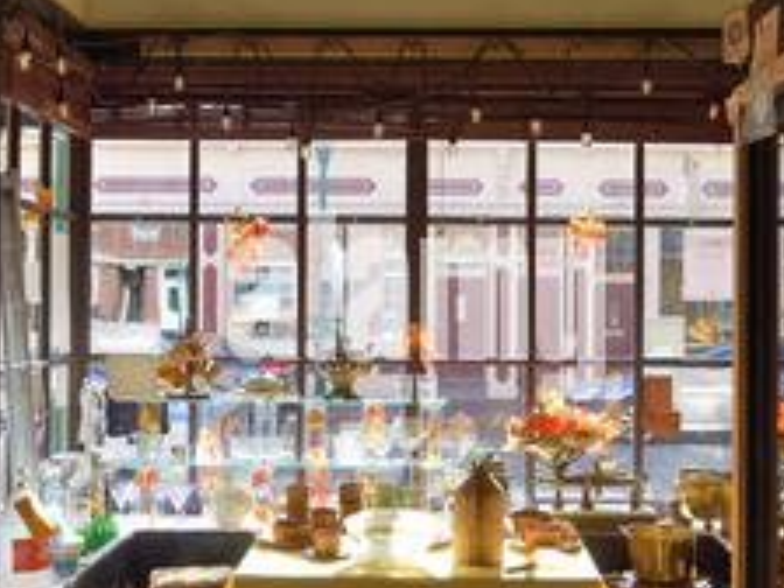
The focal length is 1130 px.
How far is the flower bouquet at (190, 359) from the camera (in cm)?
435.2
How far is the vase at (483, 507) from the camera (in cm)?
312.1
